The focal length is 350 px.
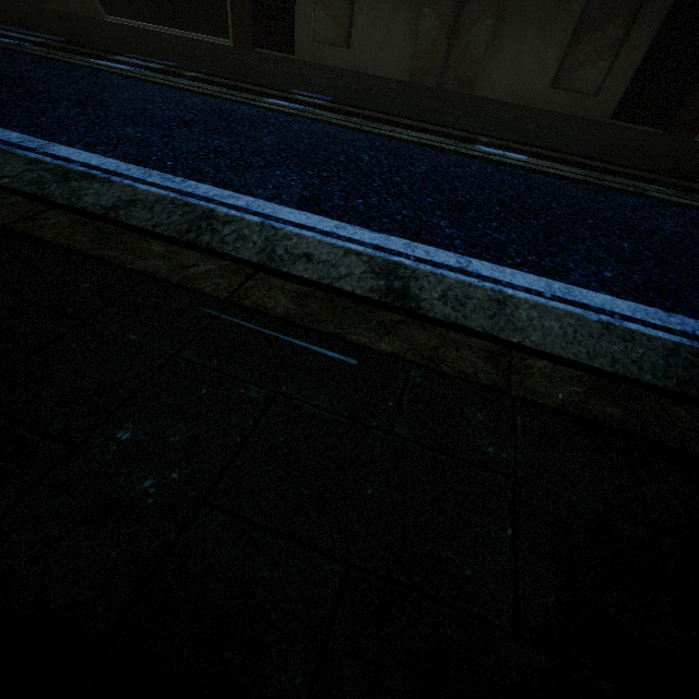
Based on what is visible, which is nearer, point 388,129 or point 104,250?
point 104,250

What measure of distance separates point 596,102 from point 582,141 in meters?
3.56

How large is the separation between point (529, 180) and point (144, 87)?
16.0 ft

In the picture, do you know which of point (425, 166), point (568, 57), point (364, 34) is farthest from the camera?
point (364, 34)

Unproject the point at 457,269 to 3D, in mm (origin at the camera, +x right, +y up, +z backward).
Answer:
(637, 476, -2070)

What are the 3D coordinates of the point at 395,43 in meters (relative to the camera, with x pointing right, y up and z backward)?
(1.10, 7.26, -8.28)

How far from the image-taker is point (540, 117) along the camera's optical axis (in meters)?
7.03

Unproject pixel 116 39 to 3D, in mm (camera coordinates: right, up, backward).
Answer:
(-4788, 6357, -7176)

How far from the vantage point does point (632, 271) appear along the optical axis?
2.37 metres

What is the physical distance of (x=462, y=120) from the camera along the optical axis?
18.2 feet

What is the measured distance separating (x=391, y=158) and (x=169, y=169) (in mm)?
2130

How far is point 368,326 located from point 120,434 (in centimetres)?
98

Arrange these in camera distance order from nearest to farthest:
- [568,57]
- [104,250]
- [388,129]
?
1. [104,250]
2. [388,129]
3. [568,57]

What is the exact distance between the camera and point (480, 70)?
8.09 metres

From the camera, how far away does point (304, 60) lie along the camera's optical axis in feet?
29.6

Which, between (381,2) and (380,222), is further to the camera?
(381,2)

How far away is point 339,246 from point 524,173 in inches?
119

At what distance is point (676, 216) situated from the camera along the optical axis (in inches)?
135

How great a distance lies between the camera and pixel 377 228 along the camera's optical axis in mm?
2332

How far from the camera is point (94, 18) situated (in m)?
10.0

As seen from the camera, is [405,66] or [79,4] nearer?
[405,66]

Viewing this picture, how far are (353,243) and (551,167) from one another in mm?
3564

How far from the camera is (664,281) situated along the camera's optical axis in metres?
2.32
